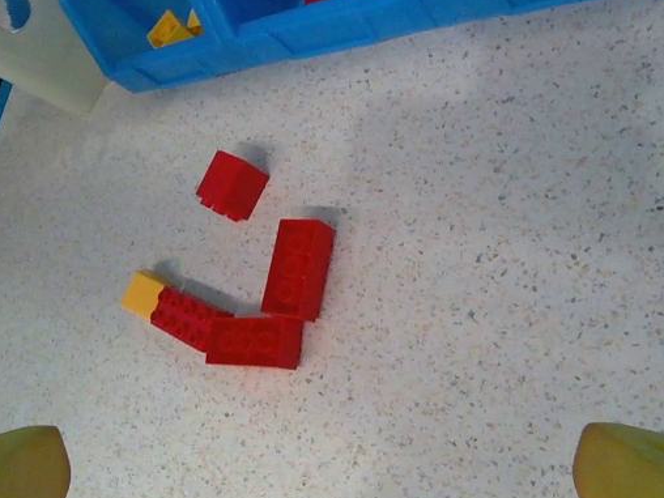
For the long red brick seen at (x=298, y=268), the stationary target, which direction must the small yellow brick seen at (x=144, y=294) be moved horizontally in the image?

right

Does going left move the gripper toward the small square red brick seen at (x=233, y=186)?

yes

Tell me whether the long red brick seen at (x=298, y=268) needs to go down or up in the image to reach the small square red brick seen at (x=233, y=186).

up

